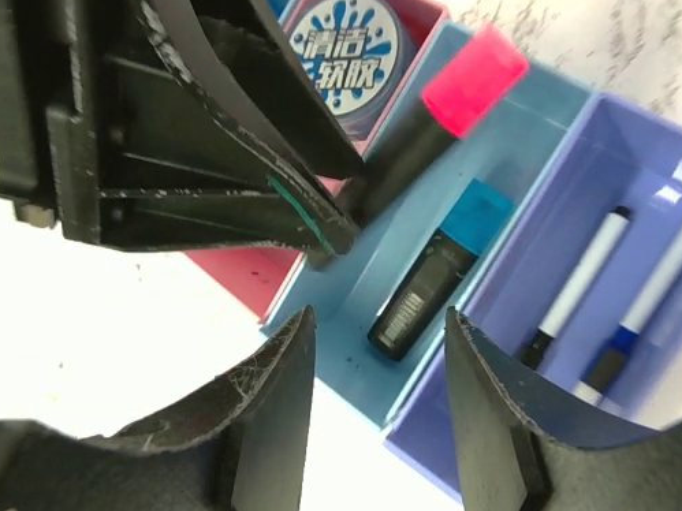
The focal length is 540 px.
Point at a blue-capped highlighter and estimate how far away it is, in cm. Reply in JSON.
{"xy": [476, 219], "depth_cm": 27.5}
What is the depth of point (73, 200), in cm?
14.3
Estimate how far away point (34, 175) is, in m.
0.139
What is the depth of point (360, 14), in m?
0.244
